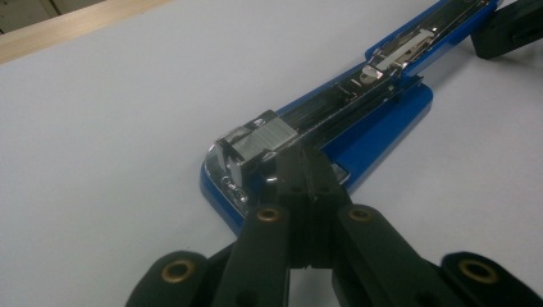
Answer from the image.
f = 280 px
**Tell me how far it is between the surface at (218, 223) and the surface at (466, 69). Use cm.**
18.8 centimetres.

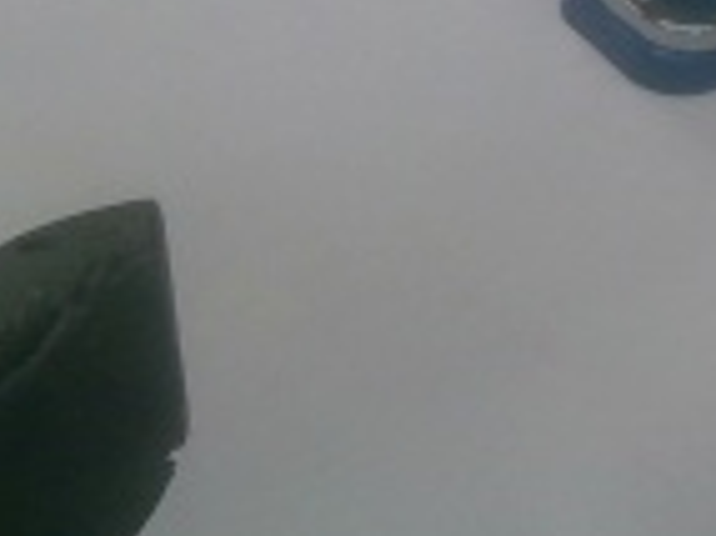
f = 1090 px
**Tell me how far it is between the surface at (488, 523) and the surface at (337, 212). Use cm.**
8.3 centimetres.

